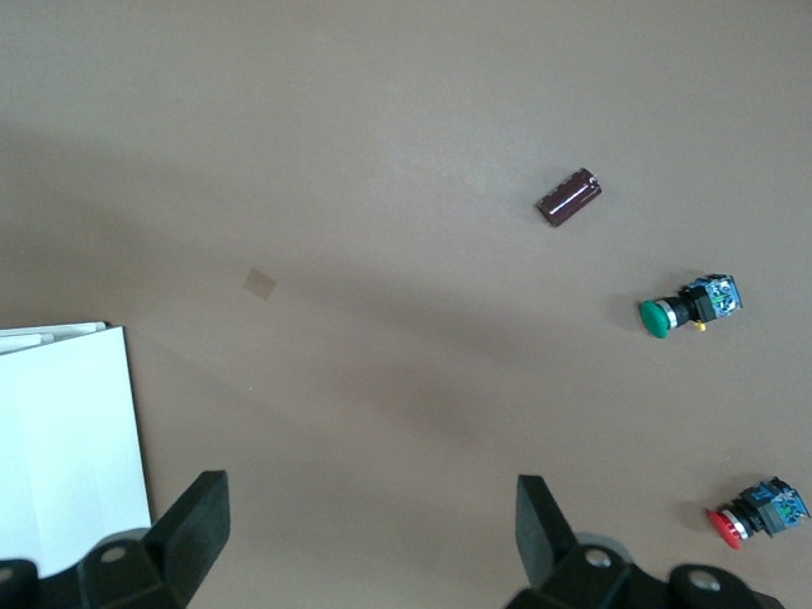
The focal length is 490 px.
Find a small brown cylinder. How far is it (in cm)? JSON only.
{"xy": [570, 196], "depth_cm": 44.4}
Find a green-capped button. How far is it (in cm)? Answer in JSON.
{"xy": [685, 308], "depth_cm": 44.9}
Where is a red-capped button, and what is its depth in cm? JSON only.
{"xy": [756, 511], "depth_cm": 47.2}
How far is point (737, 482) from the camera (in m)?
0.495
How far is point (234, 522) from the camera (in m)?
0.563
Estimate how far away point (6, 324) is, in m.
0.554
